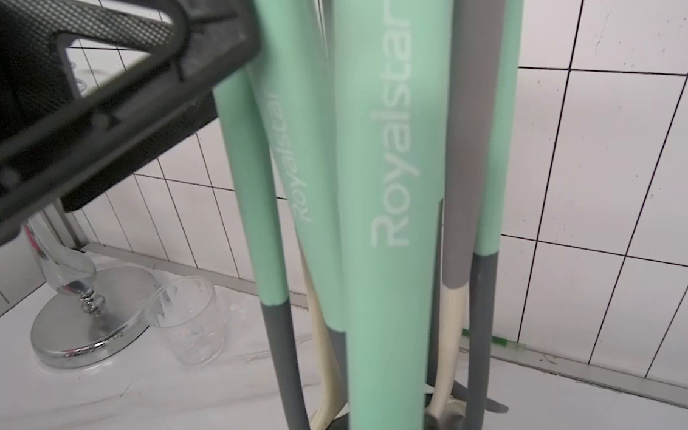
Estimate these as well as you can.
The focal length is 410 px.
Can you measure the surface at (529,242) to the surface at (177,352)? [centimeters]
roughly 40.1 centimeters

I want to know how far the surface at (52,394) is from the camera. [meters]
roughly 0.500 meters

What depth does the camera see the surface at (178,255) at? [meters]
roughly 0.674 meters

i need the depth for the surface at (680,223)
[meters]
roughly 0.325 meters

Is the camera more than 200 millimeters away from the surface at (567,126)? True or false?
true

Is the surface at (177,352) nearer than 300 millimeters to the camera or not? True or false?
false

